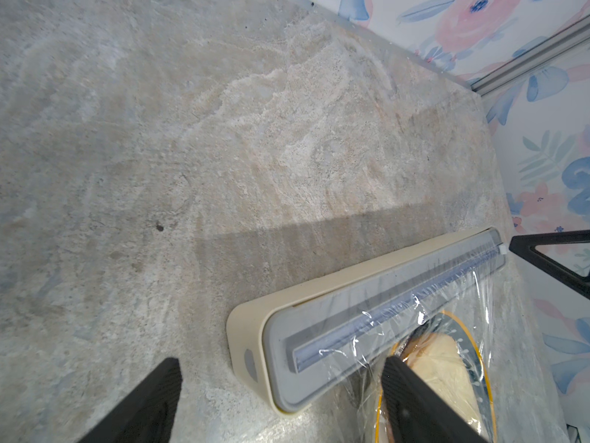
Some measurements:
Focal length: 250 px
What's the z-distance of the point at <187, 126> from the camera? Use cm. 18.2
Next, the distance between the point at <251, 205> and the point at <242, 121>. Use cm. 6.9
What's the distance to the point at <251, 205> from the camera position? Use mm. 200
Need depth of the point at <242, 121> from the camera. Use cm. 21.0
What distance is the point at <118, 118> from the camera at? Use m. 0.157
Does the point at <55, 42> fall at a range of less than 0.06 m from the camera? no
